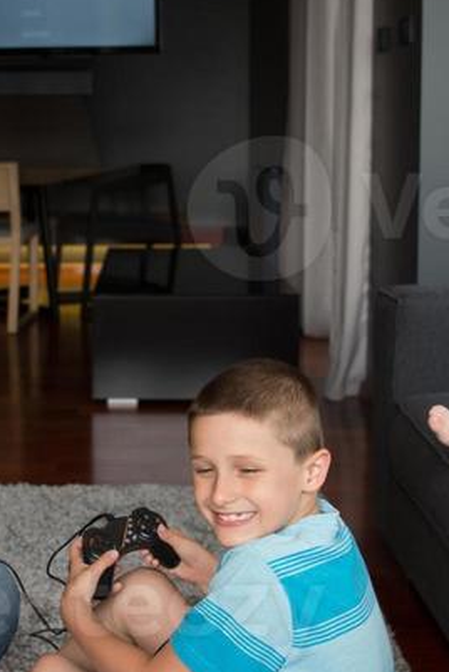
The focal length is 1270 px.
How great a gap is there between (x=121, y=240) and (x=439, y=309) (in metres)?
5.11

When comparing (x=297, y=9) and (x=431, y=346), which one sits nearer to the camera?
(x=431, y=346)

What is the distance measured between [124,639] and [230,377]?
0.49 metres

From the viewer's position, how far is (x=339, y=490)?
3.57 m

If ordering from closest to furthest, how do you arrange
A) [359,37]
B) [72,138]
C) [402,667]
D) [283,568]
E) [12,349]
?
[283,568], [402,667], [359,37], [12,349], [72,138]

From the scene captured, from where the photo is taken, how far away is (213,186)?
31.2ft

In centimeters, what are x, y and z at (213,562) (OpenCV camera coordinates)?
(-2, 32, 184)

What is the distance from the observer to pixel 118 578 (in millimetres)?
2017

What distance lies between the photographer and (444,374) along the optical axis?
9.98 ft

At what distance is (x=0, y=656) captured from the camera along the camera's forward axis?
1.90 metres

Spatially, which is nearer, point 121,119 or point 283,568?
point 283,568

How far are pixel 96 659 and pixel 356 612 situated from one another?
1.14 feet

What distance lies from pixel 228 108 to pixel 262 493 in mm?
8036

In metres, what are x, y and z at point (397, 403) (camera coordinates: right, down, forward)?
(0.40, 0.15, 3.00)

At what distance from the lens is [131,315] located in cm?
454

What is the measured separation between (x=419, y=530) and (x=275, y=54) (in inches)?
252

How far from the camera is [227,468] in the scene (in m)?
1.56

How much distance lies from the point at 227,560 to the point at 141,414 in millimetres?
2938

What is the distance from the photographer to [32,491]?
3.41m

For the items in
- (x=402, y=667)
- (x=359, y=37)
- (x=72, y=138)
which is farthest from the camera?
(x=72, y=138)

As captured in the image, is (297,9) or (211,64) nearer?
(297,9)

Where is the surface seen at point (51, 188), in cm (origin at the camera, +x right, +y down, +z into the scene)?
(-124, -105, 896)

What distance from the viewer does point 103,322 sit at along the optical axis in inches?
178
